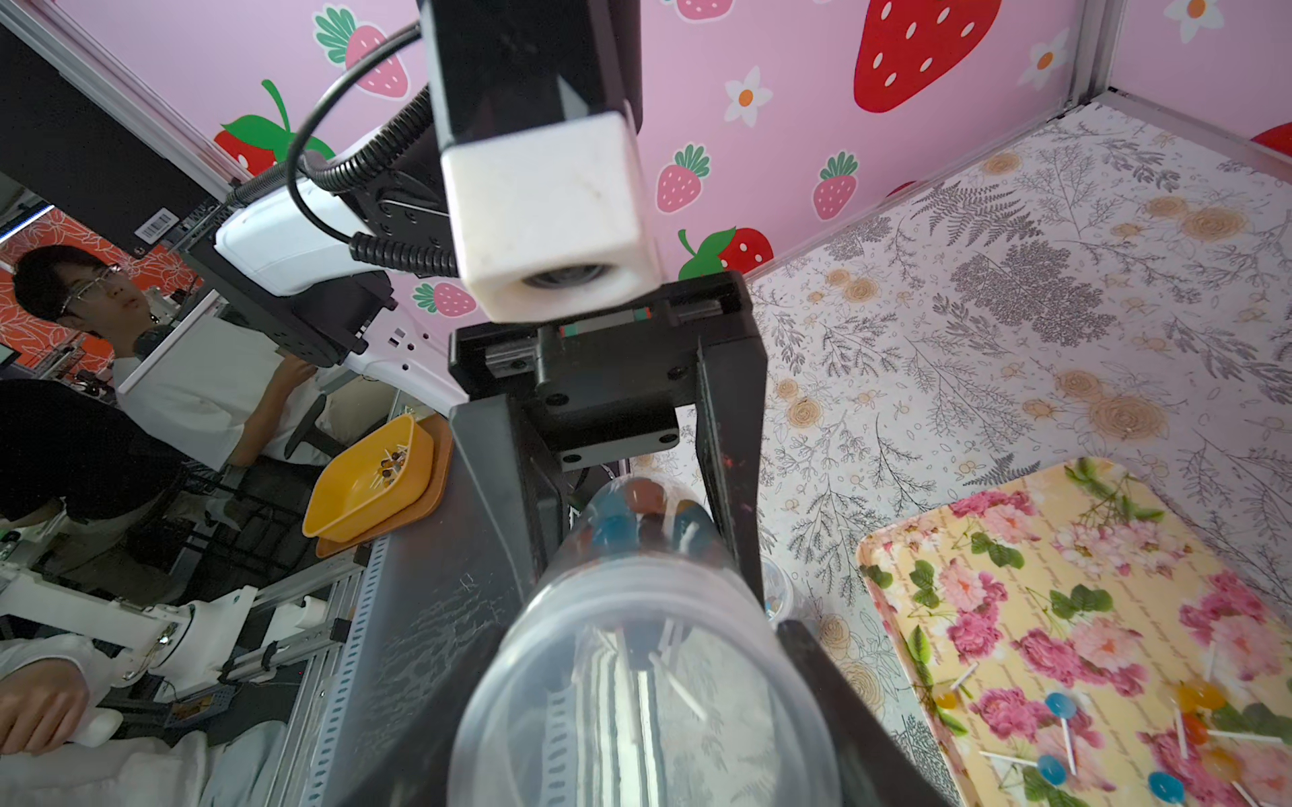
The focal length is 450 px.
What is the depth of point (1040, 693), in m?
0.322
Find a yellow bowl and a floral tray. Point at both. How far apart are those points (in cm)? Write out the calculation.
Yellow bowl: pixel (338, 497), depth ≈ 87.5 cm
Floral tray: pixel (1056, 581), depth ≈ 34.8 cm
Difference across the image ≈ 90.5 cm
Depth difference = 87.5 − 34.8 = 52.7 cm
Straight-line distance = √(difference across the image² + depth difference²) = √(90.5² + 52.7²) = 104.7 cm
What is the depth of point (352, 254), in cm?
25.5
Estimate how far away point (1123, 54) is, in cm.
55.6
